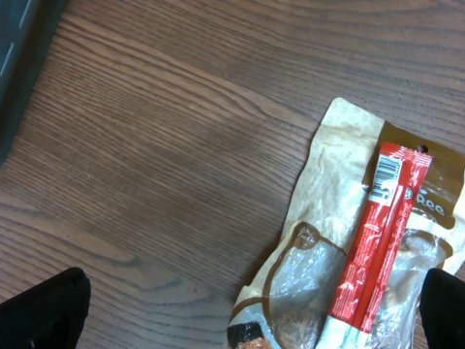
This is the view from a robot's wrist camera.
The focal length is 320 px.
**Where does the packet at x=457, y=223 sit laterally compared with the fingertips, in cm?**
Right: 14.6 cm.

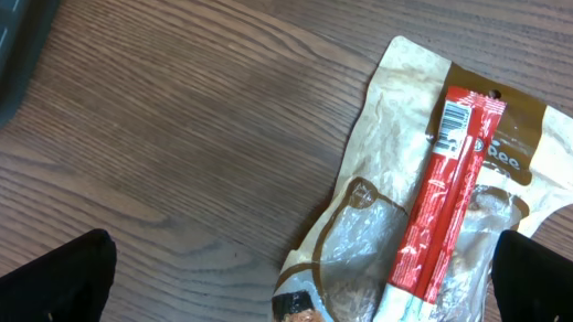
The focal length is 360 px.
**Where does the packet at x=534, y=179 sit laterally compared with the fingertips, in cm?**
Right: 14.9 cm.

